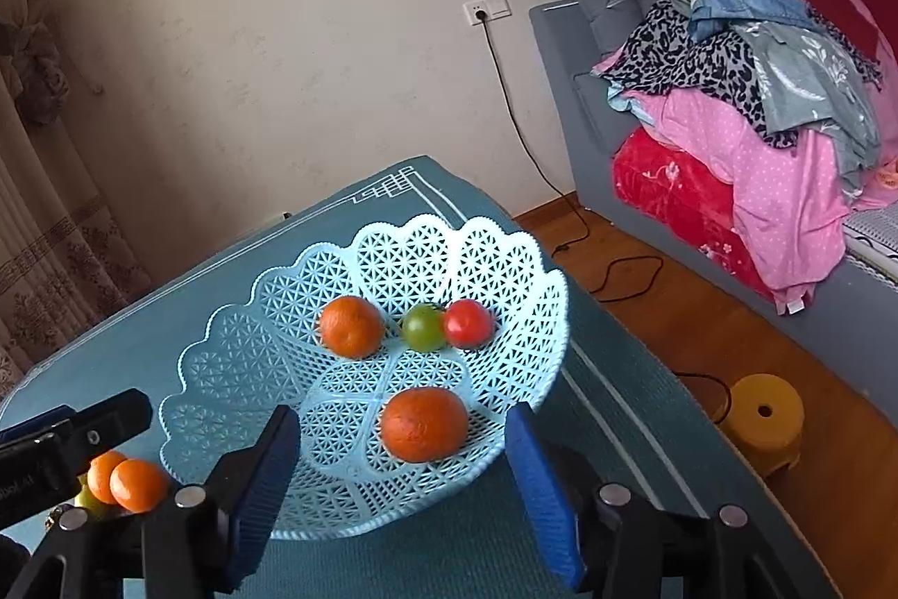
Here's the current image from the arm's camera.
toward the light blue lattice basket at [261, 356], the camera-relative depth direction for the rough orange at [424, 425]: farther
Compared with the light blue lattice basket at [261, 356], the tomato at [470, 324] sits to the right in the photo.
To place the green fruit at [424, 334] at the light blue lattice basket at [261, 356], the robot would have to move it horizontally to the left in the image.
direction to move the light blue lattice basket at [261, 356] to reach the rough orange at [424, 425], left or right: right
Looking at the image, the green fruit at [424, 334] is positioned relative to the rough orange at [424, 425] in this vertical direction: up.
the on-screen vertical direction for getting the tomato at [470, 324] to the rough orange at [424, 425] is down
